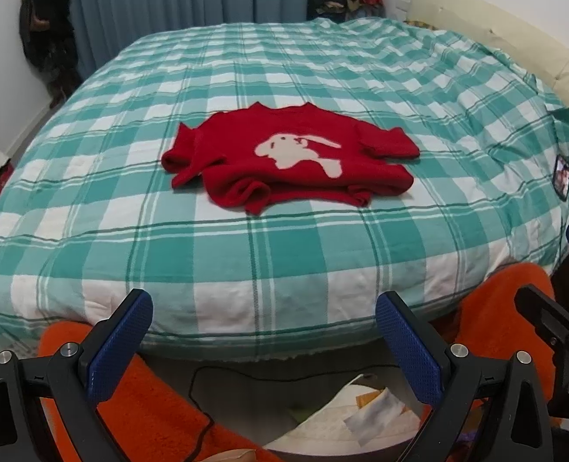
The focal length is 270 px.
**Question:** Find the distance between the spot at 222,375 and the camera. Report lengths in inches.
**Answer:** 25.6 inches

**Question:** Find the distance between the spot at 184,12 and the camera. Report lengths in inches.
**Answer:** 63.5 inches

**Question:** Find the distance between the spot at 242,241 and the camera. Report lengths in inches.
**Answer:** 13.9 inches

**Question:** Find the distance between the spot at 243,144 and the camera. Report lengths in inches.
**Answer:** 19.2 inches

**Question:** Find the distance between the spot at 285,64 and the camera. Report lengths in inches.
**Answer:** 31.6 inches

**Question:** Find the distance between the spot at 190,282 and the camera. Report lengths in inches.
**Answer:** 12.5 inches

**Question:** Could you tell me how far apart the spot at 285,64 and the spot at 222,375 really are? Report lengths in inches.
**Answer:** 39.4 inches

